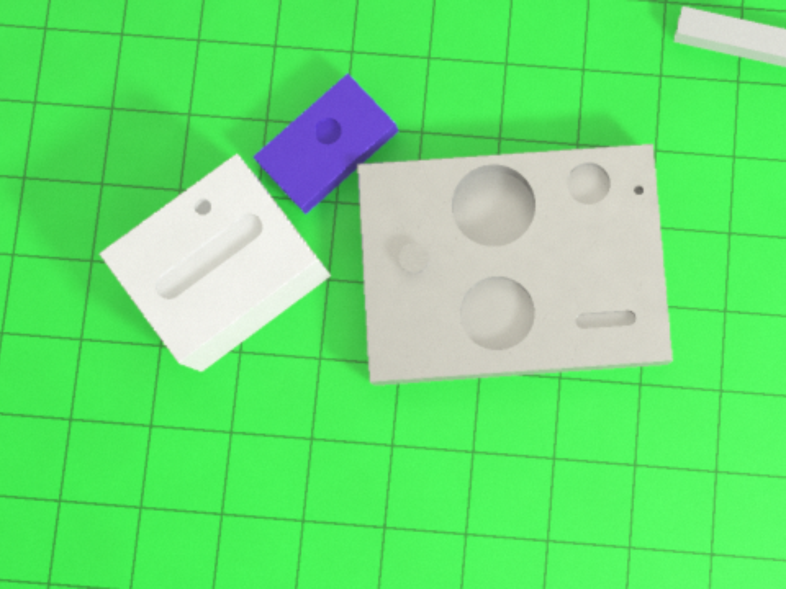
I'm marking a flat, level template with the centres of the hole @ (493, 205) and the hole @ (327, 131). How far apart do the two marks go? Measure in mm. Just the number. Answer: 104
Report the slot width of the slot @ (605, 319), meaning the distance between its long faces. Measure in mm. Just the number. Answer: 8
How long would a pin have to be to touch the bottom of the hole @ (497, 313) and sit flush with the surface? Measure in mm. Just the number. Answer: 8
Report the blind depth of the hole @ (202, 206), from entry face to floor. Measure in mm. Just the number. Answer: 6
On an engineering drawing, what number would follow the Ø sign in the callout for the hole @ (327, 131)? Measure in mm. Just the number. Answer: 16
